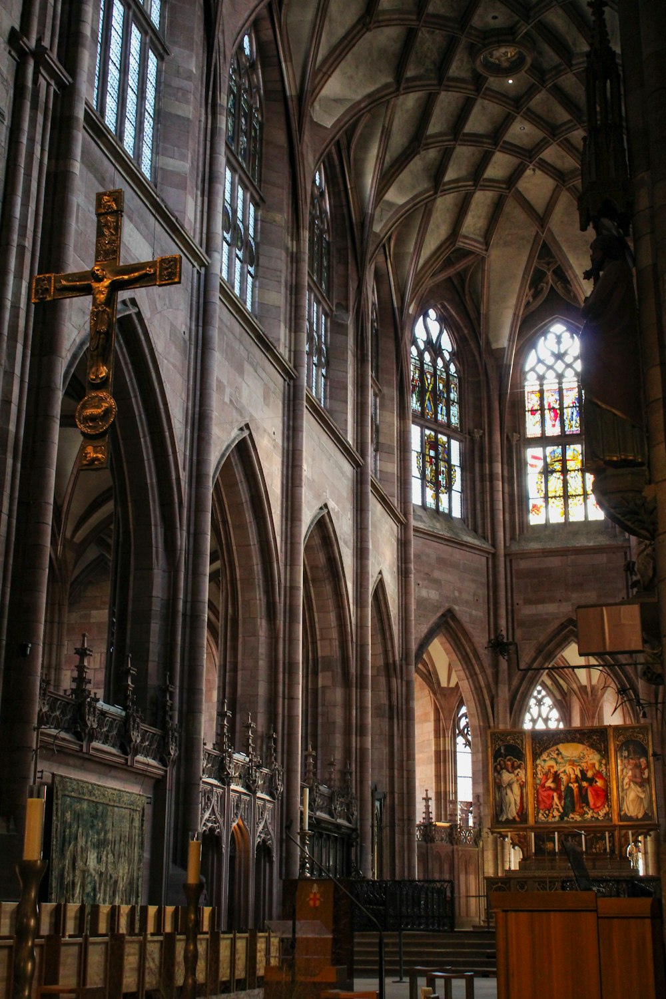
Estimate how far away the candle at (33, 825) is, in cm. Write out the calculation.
Endpoints: (36, 797), (31, 861)
True span ~ 23.8 cm
Span in pixels = sqrt((36 - 31)**2 + (861 - 797)**2) = 64 px
Focal length ~ 1200 px
Depth = focal length * true span / span in pixels = 1200 * 23.8 / 64 = 446.2 cm
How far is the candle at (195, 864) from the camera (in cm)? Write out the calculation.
Endpoints: (194, 838), (193, 884)
True span ~ 22.4 cm
Span in pixels = sqrt((194 - 193)**2 + (884 - 838)**2) = 46 px
Depth = focal length * true span / span in pixels = 1200 * 22.4 / 46 = 584.3 cm
